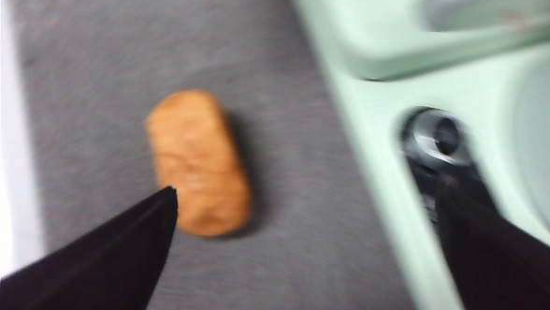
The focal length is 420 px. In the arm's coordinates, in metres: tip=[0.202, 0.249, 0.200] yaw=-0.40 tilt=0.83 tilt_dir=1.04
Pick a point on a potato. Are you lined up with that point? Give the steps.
Potato: pixel (197, 160)
Spot straight below the gripper: (265, 256)
Error right in the picture ~ -0.049 m
Error up in the picture ~ 0.051 m
Picture right, in the arm's axes = (cos(yaw), sin(yaw)) = (cos(-0.40), sin(-0.40)) = (0.921, -0.389)
Picture up, in the arm's axes = (-sin(yaw), cos(yaw)) = (0.389, 0.921)
Move = error right * picture right + error up * picture up = -0.049 * (0.921, -0.389) + 0.051 * (0.389, 0.921) = (-0.025, 0.066) m
Goal = tip + move = (0.202, 0.249) + (-0.025, 0.066) = (0.177, 0.315) m
Distance to move = sqrt((-0.025)**2 + 0.066**2) = 0.071 m
Lined up (within 0.02 m)? 0.071 >= 0.02, so no
